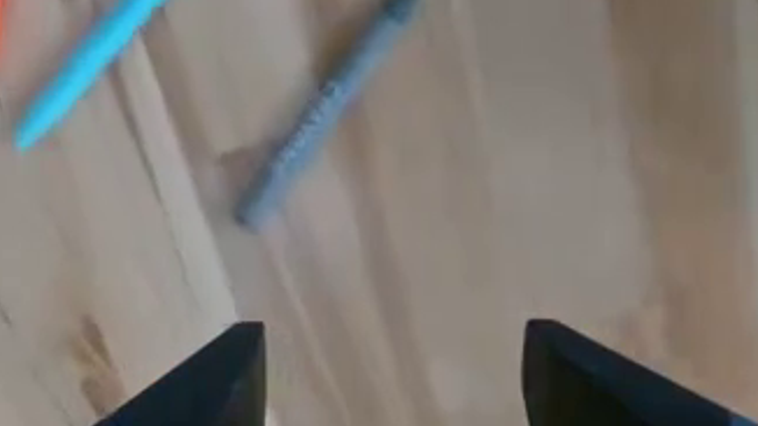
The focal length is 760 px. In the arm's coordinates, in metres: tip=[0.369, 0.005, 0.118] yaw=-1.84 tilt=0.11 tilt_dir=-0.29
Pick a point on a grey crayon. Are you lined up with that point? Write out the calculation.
Grey crayon: at (324, 105)
Where the gripper would land: (367, 179)
Gap right in the image ≈ -0.012 m
Gap up in the image ≈ 0.023 m
Image right, in the arm's axes = (cos(yaw), sin(yaw)) = (cos(-1.84), sin(-1.84)) = (-0.266, -0.964)
Image up, in the arm's axes = (-sin(yaw), cos(yaw)) = (0.964, -0.266)
Move = gap right * image right + gap up * image up = -0.012 * (-0.266, -0.964) + 0.023 * (0.964, -0.266) = (0.025, 0.005) m
Goal = tip + move = (0.369, 0.005) + (0.025, 0.005) = (0.394, 0.010) m
Distance to move = sqrt(0.025^2 + 0.005^2) = 0.025 m
Lined up (within 0.02 m)? 0.025 >= 0.02, so no
